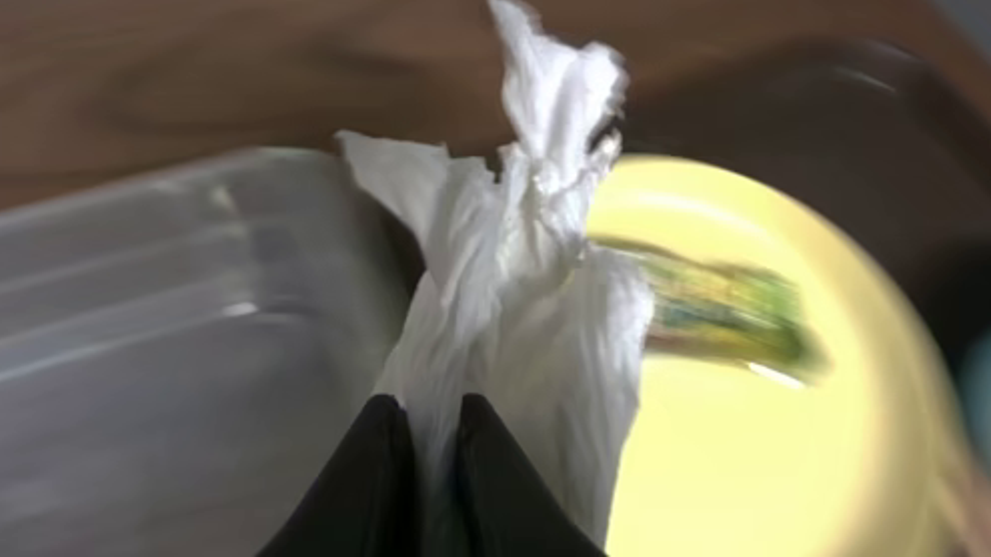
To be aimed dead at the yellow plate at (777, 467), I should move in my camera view down.
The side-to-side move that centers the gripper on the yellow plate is 5.4 inches right.
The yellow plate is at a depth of 9.7 inches.
